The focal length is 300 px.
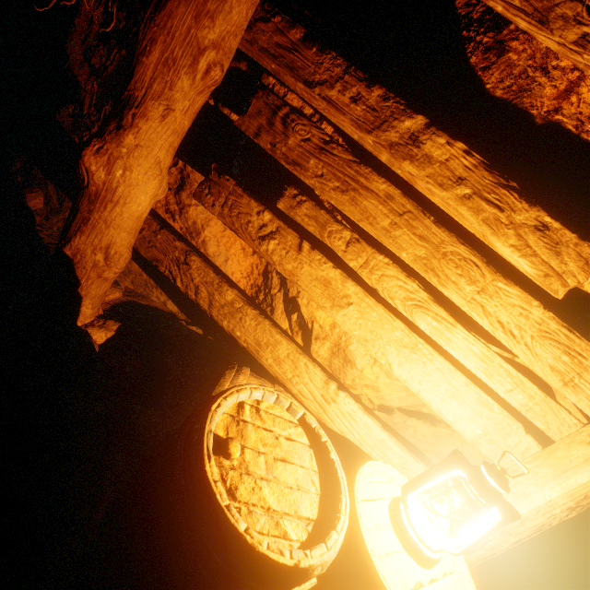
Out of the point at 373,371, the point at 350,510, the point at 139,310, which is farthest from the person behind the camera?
the point at 139,310

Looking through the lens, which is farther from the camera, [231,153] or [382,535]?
[231,153]

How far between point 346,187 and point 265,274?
1.08 m

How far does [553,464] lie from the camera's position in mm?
1288

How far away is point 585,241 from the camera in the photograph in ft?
4.14

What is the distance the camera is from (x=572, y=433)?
4.34 feet

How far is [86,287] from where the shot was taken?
6.12 ft

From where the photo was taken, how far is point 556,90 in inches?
51.5

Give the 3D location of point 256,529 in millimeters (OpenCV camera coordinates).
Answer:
(-104, 638, 802)

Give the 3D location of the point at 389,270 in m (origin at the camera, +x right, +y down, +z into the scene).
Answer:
(0.49, -0.13, 1.54)

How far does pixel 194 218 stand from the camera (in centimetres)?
240

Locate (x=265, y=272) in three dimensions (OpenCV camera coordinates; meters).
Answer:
(-0.24, -0.18, 2.41)

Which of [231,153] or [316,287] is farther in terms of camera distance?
[231,153]

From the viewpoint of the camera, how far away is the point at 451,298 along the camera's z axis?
1478 millimetres

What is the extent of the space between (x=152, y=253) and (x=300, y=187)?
1.07 m

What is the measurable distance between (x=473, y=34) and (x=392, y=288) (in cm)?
126

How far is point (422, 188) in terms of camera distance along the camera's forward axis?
4.71 feet

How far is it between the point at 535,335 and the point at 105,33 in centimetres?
260

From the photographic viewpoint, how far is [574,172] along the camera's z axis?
4.56 ft

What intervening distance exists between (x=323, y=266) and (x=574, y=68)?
138 centimetres

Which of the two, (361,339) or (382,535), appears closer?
(382,535)

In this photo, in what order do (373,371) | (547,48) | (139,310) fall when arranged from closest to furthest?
1. (547,48)
2. (373,371)
3. (139,310)

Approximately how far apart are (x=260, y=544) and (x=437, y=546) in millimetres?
757
